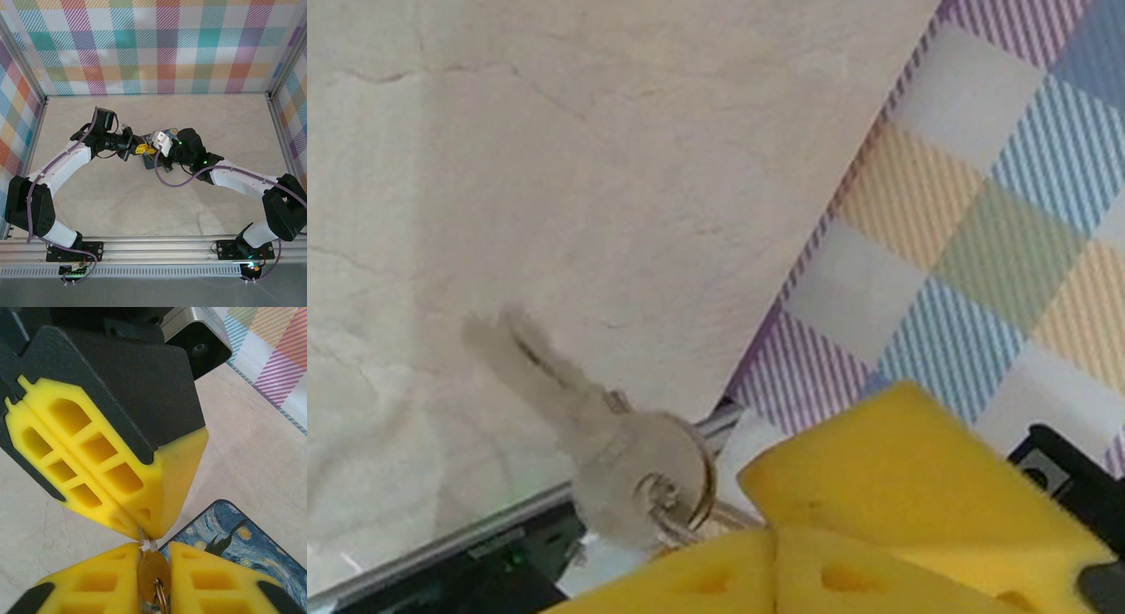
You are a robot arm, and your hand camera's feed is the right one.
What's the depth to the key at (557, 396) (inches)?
The depth is 20.3 in.
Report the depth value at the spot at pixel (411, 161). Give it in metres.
Approximately 0.319 m.
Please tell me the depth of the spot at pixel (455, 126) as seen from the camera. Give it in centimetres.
Approximately 32.7 cm.
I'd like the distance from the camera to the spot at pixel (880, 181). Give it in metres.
Estimated at 0.764 m.
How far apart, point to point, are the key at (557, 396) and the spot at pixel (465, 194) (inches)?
About 7.2 in, straight-line.
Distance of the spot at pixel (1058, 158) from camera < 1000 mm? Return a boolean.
True
